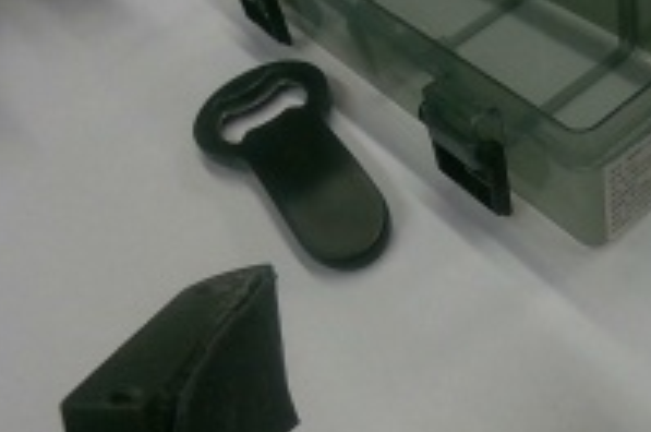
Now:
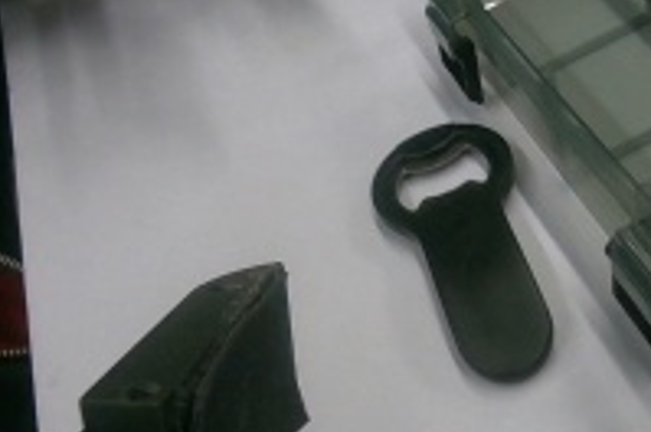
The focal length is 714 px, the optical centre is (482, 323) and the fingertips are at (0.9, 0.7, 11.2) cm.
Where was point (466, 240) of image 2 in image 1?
[293, 153]
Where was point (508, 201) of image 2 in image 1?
[330, 118]
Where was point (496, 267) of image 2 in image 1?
[328, 170]
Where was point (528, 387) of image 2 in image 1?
[376, 266]
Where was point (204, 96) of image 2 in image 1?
[0, 94]
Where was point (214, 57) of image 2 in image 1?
[5, 58]
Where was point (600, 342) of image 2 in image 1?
[435, 214]
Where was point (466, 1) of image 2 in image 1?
out of view
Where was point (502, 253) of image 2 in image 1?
[330, 157]
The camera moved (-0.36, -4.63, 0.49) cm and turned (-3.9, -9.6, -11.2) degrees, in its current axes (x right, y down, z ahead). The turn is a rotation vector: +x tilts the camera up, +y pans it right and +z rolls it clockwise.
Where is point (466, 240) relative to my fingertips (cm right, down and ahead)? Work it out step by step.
Match in image 1: (293, 153)
Lens distortion: small
Without the rotation = (293, 153) rotated by (3.9, 9.6, 11.2) degrees = (454, 84)
Shift in y = 84 - 240 = -156 px
Pixels from centre = 84 - 323 = -239 px
Depth = (focal length × move down - pixels from centre × move ahead) / shift = (714 × (-4.63) - (-239) × 0.49) / (-156) = (-3305.82 - (-117.11)) / (-156) = -3188.71 / (-156) = 20.4 cm
Right of the camera = (x - centre x) × depth / focal length = (466 - 482) × 20.4 / 714 = -0.5 cm
Down from the camera = (y - centre y) × depth / focal length = (240 - 323) × 20.4 / 714 = -2.4 cm
Offset = (right, down, depth) - fingertips = (-0.5, -2.4, 20.4) - (0.9, 0.7, 11.2) = (-1.4, -3.1, 9.2) cm
Between the fingers? no
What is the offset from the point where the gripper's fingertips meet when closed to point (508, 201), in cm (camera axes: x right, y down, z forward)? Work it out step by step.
Match in image 1: (330, 118)
Lens distortion: small
Without the rotation = (330, 118) rotated by (3.9, 9.6, 11.2) degrees = (496, 54)
Shift in y = 54 - 201 = -147 px
Pixels from centre = 54 - 323 = -269 px
Depth = (focal length × move down - pixels from centre × move ahead) / shift = (714 × (-4.63) - (-269) × 0.49) / (-147) = (-3305.82 - (-131.81)) / (-147) = -3174.01 / (-147) = 21.6 cm
Right of the camera = (x - centre x) × depth / focal length = (508 - 482) × 21.6 / 714 = 0.8 cm
Down from the camera = (y - centre y) × depth / focal length = (201 - 323) × 21.6 / 714 = -3.7 cm
Offset = (right, down, depth) - fingertips = (0.8, -3.7, 21.6) - (0.9, 0.7, 11.2) = (-0.1, -4.4, 10.4) cm
Between the fingers? no
